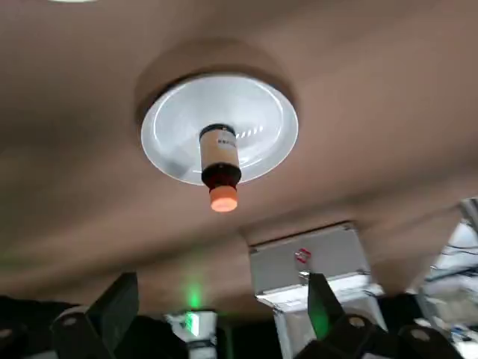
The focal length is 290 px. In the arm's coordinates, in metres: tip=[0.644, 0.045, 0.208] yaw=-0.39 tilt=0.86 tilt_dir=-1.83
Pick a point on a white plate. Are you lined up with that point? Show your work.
White plate: pixel (243, 102)
Spot straight below the gripper: (199, 55)
Error right in the image ≈ 0.040 m
Error up in the image ≈ -0.056 m
Image right, in the arm's axes = (cos(yaw), sin(yaw)) = (cos(-0.39), sin(-0.39)) = (0.925, -0.380)
Image up, in the arm's axes = (-sin(yaw), cos(yaw)) = (0.380, 0.925)
Move = error right × image right + error up × image up = 0.040 × (0.925, -0.380) + (-0.056) × (0.380, 0.925) = (0.016, -0.067) m
Goal = tip + move = (0.644, 0.045) + (0.016, -0.067) = (0.660, -0.022) m
Distance to move = √(0.016² + (-0.067)²) = 0.069 m
Lined up (within 0.02 m)? 0.069 ≥ 0.02, so no
